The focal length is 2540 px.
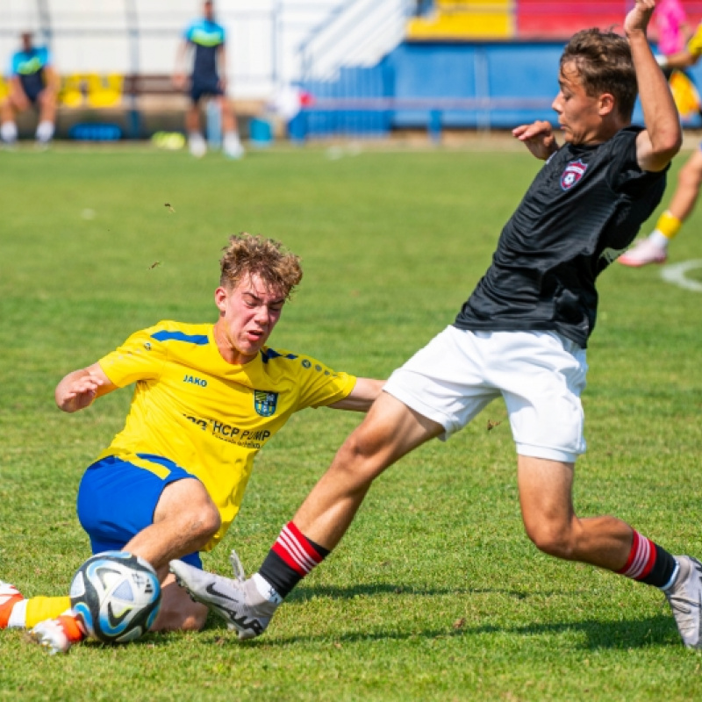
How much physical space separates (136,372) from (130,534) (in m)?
0.65

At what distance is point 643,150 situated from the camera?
7.68 m

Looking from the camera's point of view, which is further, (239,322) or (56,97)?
(56,97)

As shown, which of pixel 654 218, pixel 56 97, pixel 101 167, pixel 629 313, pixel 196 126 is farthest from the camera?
pixel 56 97

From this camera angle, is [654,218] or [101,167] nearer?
[654,218]

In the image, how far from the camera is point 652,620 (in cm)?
880

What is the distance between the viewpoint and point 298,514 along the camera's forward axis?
830cm

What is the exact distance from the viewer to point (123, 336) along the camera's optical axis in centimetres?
1834

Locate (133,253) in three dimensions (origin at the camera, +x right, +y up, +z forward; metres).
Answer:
(-2.21, 0.99, 25.86)

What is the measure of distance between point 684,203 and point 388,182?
19.1 meters

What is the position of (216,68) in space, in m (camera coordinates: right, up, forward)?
(-2.81, 5.88, 53.03)

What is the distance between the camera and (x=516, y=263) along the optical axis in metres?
8.17

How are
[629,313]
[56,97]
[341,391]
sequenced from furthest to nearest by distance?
[56,97] > [629,313] > [341,391]

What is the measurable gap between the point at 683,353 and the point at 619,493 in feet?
20.3

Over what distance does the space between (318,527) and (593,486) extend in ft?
12.9

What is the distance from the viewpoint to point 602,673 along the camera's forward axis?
7.77 metres

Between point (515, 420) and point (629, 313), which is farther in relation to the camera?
point (629, 313)

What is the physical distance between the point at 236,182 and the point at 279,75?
2744 cm

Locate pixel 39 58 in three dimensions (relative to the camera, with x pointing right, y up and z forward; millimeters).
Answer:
(-7076, 6638, 57687)

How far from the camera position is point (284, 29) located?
6650 centimetres

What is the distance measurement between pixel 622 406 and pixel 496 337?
7095 mm

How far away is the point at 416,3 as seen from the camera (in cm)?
6750

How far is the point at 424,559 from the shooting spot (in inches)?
395
